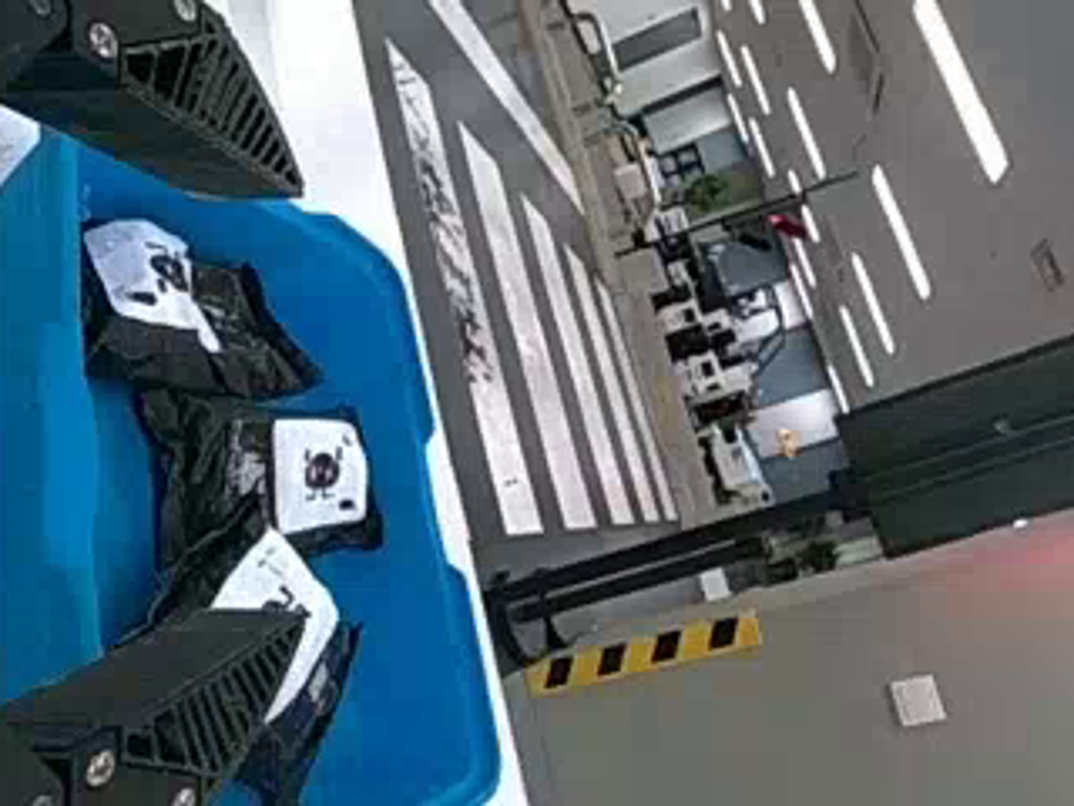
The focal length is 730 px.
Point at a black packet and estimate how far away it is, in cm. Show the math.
Position in the image: (263, 465)
Endpoints: (165, 479), (366, 461)
Span in pixels = √((366 - 165)² + (479 - 461)²) = 202 px
True span ≈ 10.6 cm
Depth = focal length × true span / span in pixels = 730 × 10.6 / 202 = 38.3 cm
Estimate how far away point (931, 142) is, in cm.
500.6
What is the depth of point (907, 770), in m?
2.092
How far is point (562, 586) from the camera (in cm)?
170.7
